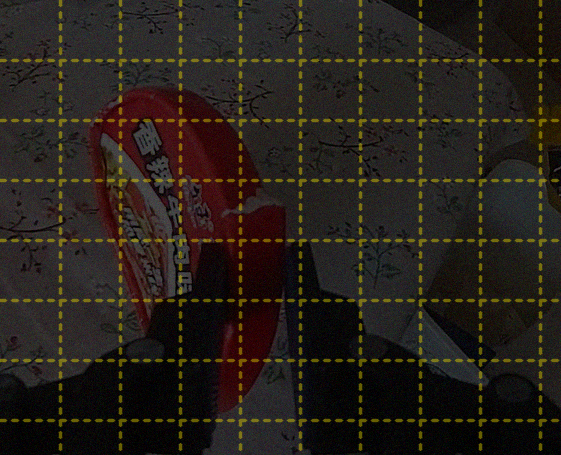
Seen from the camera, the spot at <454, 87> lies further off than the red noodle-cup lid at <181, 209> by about 25 cm.
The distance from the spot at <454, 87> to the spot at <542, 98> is 74 cm.
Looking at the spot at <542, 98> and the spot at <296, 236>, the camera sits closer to the spot at <296, 236>.
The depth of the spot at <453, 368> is 33 cm.
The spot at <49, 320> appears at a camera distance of 22 cm.
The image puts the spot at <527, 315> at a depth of 50 cm.
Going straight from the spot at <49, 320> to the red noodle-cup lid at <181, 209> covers 14 cm.
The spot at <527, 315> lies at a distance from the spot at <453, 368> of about 24 cm.
